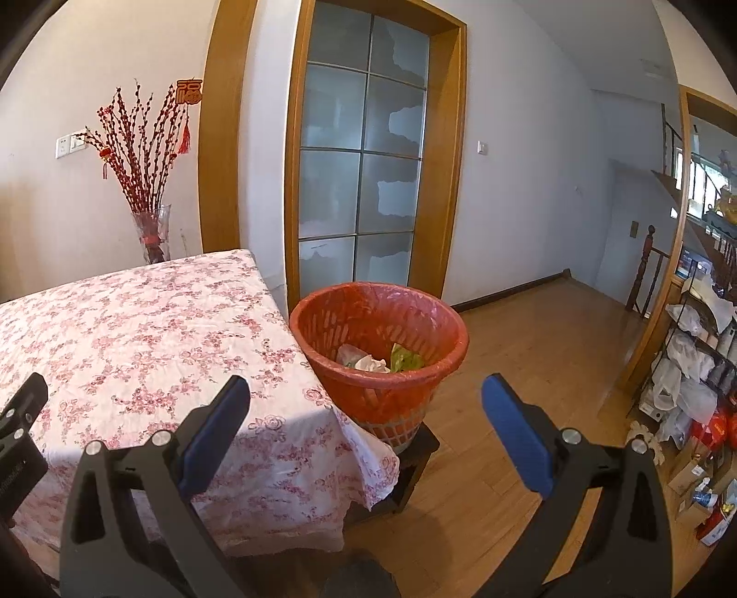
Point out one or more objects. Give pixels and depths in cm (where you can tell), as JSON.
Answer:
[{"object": "red plastic waste basket", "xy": [395, 395], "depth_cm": 34.1}, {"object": "green wrapper", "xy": [406, 358], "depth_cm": 54.2}, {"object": "frosted glass door", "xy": [362, 183]}]

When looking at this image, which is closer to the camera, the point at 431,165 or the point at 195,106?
the point at 195,106

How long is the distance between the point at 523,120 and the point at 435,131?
2.944 ft

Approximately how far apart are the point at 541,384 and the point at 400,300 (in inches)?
52.35

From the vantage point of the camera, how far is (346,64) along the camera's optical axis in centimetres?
116.4

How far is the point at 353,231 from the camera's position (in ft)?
5.554

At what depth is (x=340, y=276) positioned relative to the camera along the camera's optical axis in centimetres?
178.7

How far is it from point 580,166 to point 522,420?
12.707ft

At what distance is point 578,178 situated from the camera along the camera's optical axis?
2492 millimetres

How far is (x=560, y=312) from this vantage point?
2266mm

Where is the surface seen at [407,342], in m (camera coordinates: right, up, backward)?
(0.086, -0.087, -0.583)

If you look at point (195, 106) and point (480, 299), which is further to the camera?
point (480, 299)

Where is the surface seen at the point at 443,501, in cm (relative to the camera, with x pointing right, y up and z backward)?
(27.3, -71.8, -79.4)

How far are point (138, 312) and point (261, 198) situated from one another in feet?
2.648

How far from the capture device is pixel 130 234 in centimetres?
81.3

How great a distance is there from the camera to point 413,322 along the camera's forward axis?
0.562 meters

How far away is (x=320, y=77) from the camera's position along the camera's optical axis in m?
1.152

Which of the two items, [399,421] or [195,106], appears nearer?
[399,421]
